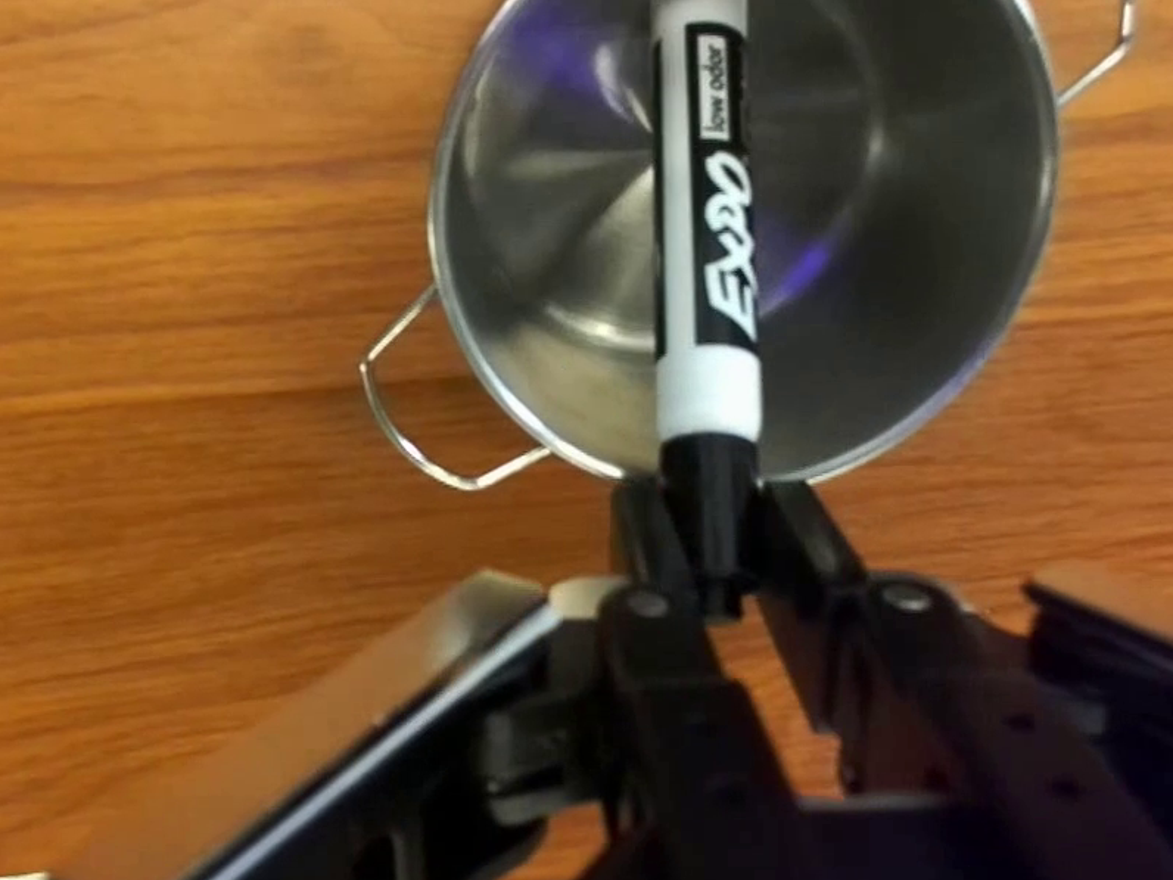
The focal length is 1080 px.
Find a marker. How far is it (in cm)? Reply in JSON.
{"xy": [706, 354], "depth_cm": 16.9}
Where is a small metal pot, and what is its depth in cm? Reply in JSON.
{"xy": [902, 93], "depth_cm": 20.1}
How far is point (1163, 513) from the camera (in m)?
0.281
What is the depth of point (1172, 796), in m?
0.109
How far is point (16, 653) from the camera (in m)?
0.275
